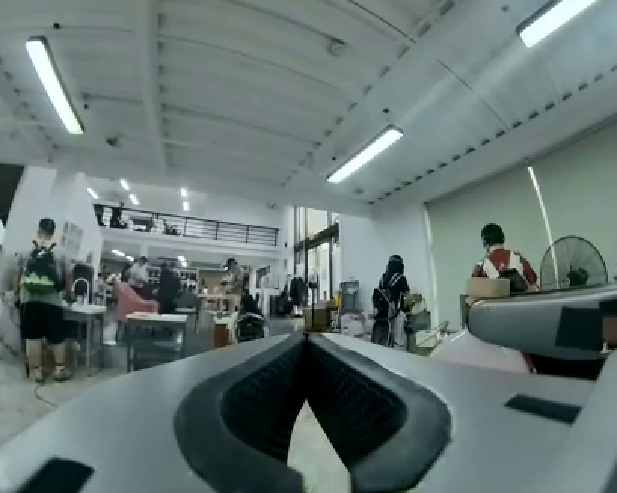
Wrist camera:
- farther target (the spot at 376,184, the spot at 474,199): spot at 376,184
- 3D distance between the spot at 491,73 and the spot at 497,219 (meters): 1.96
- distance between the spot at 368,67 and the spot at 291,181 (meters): 2.11
